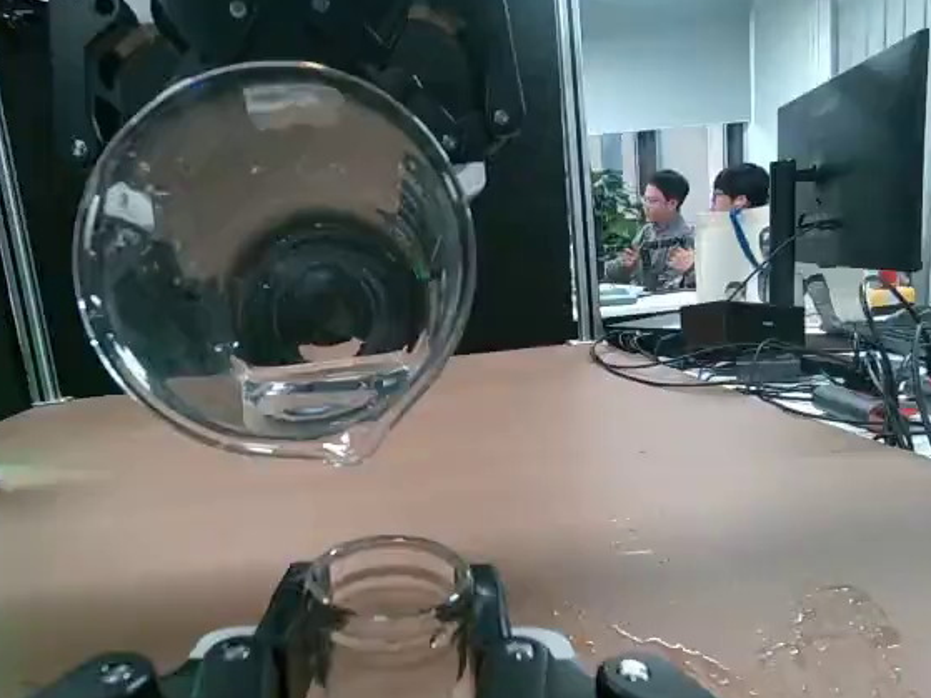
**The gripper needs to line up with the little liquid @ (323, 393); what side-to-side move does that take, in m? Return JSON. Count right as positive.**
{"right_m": -0.025}

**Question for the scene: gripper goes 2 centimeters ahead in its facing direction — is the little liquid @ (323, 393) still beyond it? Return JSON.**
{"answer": true}

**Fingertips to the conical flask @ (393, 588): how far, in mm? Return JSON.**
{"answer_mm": 2}

